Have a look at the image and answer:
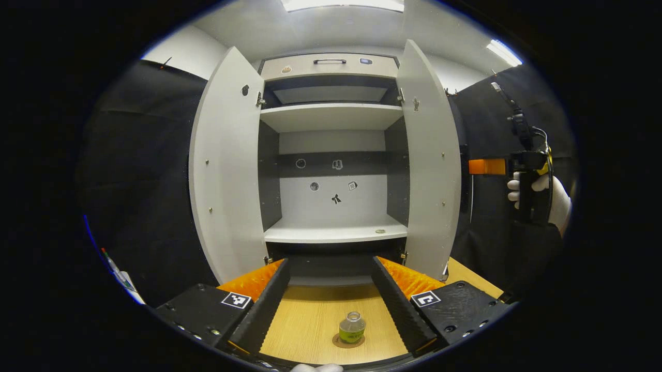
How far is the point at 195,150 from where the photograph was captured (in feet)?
0.650

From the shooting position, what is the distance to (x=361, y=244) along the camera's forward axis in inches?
30.87

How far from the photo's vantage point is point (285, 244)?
0.777 meters

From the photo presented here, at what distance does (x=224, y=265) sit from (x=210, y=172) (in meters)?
0.217

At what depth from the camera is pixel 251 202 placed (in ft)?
1.418

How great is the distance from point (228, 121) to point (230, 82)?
0.113 metres

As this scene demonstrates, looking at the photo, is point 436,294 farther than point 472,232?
No

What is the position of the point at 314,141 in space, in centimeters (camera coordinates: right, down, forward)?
(-9.3, -24.6, 73.8)

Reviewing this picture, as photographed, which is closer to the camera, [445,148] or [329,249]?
[445,148]

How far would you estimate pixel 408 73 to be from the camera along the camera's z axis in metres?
0.358

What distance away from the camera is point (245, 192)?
40.1 cm

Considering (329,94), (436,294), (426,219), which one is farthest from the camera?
(329,94)

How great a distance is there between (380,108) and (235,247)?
24.21 inches

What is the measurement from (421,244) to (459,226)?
33.97 inches

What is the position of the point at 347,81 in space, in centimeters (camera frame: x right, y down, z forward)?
(4.9, -46.4, 50.9)

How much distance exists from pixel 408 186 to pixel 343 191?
32.5 cm

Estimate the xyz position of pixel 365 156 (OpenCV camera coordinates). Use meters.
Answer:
(0.144, -0.173, 0.757)

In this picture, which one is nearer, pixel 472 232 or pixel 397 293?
pixel 397 293

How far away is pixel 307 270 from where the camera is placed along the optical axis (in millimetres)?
610

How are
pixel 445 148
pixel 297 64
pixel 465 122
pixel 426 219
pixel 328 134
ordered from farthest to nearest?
pixel 465 122 → pixel 328 134 → pixel 297 64 → pixel 426 219 → pixel 445 148

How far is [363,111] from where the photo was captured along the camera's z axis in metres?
0.514

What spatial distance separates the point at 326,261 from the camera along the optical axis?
0.691 meters

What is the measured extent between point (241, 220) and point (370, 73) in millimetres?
671
